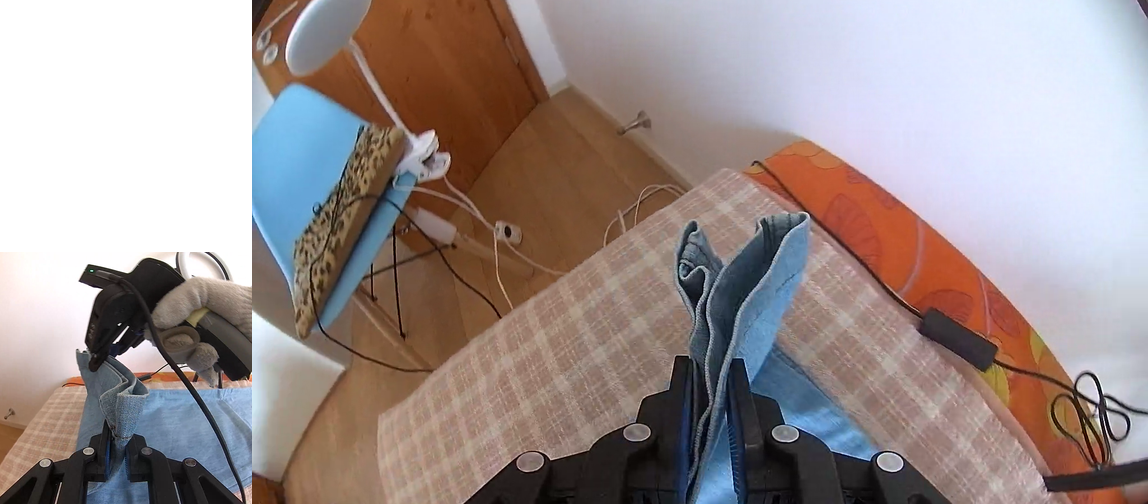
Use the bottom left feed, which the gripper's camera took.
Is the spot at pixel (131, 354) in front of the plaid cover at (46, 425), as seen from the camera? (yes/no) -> No
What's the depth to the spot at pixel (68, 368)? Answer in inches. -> About 18.3 in
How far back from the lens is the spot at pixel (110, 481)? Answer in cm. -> About 13.5 cm
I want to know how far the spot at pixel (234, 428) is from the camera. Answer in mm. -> About 192 mm
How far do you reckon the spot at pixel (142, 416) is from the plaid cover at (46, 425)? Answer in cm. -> About 20.2 cm
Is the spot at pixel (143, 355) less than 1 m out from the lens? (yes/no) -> Yes
